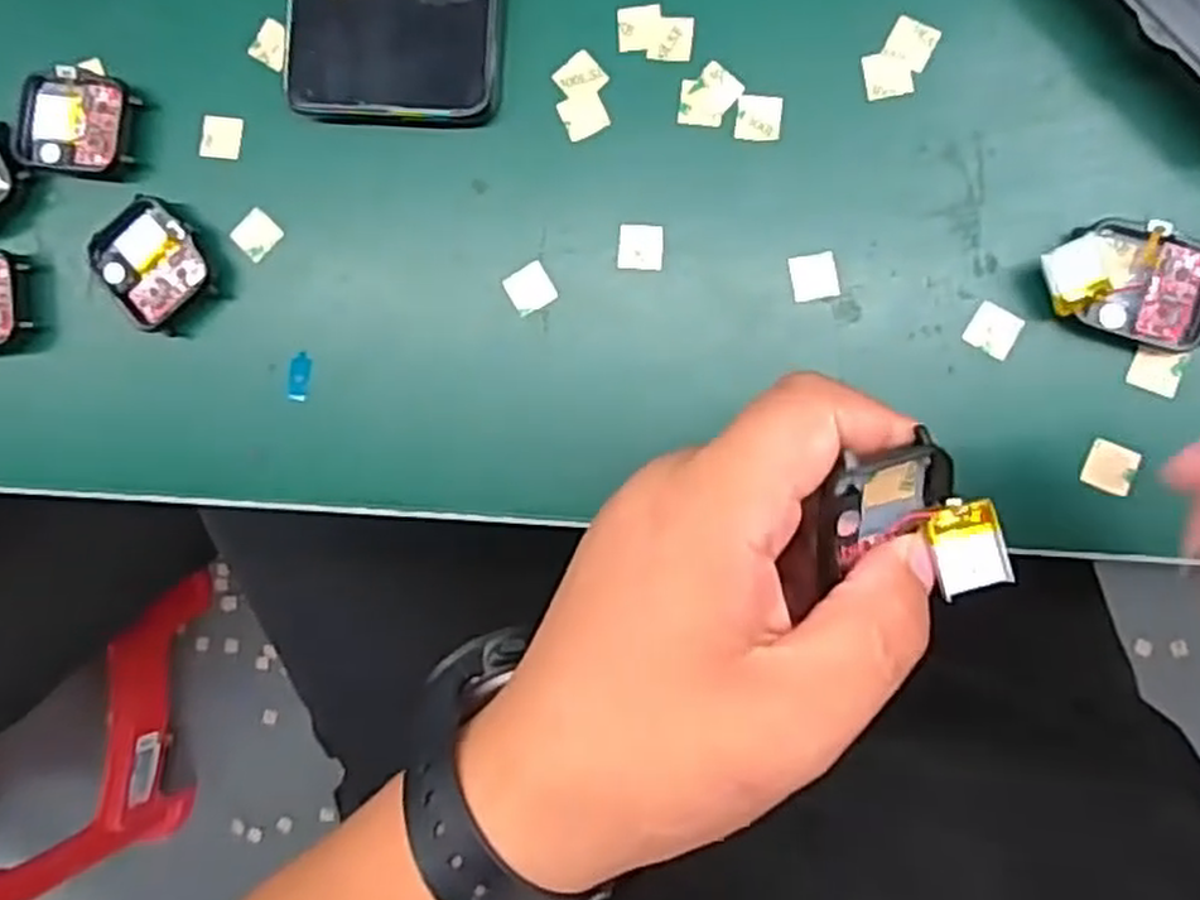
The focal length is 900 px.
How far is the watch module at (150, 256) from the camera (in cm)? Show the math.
Edges: (114, 218), (189, 307)
Physical span ≈ 4.4 cm
Span in pixels = √((189 - 114)² + (307 - 218)²) = 116 px
Depth = focal length · physical span / span in pixels = 900 · 4.4 / 116 = 34.1 cm
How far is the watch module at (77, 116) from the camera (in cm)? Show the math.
Edges: (19, 106), (141, 106)
Physical span ≈ 4.6 cm
Span in pixels = 141 - 19 = 122 px
Depth = focal length · physical span / span in pixels = 900 · 4.6 / 122 = 33.9 cm
